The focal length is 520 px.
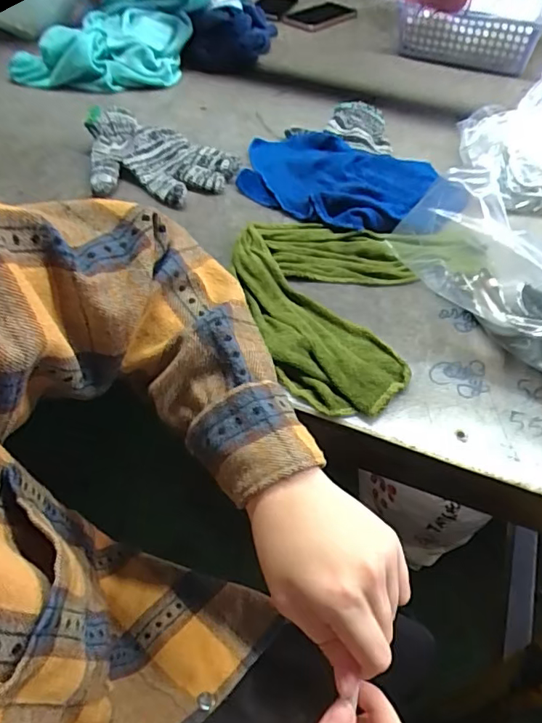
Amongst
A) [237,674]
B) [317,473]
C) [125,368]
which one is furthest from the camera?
[237,674]

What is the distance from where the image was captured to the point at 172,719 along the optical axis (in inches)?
17.15

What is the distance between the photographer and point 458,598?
1.150 m

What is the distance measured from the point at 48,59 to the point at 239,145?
364 millimetres

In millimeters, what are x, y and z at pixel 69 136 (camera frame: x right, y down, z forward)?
(-264, -295, 698)

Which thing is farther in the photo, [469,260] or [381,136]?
[381,136]

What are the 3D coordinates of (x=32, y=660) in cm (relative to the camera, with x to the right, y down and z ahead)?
(-12.7, 16.0, 28.3)

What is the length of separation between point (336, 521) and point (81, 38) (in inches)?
32.82

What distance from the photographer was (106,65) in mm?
811

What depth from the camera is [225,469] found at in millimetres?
347

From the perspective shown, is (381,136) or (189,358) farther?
(381,136)

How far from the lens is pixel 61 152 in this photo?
68.4 cm

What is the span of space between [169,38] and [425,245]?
0.626 meters

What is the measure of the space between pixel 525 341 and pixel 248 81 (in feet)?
2.249

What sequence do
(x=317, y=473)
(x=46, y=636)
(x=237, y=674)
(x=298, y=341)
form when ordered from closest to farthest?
(x=46, y=636) < (x=317, y=473) < (x=298, y=341) < (x=237, y=674)

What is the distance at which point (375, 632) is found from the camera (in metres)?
0.279

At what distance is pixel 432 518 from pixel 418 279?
0.663 m

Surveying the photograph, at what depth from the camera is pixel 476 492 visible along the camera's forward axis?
15.74 inches

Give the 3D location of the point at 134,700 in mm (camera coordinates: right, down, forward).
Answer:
(-114, 282, 438)

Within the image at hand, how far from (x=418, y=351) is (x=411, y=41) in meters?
0.789

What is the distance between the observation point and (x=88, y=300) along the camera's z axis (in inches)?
14.03

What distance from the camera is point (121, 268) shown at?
0.377 metres

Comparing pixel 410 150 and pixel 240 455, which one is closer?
pixel 240 455
